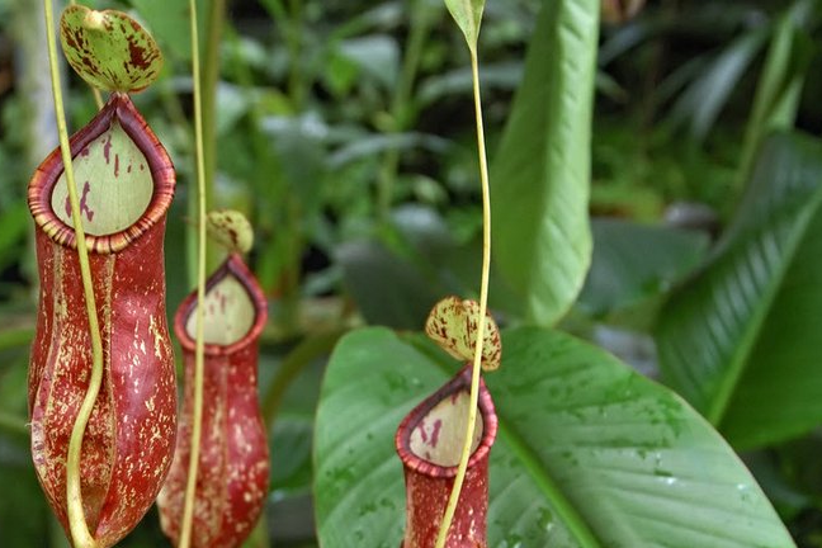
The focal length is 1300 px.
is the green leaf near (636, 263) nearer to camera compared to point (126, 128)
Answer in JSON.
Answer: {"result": false}
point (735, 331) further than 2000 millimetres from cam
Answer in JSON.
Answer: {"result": false}
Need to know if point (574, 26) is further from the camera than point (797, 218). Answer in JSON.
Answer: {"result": false}
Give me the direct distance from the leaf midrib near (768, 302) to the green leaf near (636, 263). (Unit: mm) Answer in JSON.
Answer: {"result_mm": 94}
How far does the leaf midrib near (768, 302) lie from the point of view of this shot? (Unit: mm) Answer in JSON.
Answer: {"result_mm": 896}
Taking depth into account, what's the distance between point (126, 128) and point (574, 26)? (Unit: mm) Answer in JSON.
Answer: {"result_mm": 277}
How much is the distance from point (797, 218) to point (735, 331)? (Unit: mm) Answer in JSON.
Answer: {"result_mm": 95}
